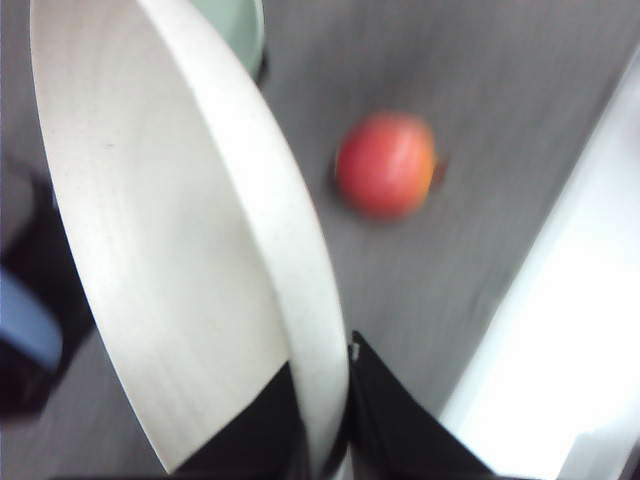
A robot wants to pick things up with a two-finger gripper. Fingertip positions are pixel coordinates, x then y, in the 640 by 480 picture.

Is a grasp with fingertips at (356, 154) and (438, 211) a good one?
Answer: No

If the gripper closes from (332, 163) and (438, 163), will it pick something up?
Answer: Yes

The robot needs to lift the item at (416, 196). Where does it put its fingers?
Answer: [[331, 176], [438, 169]]

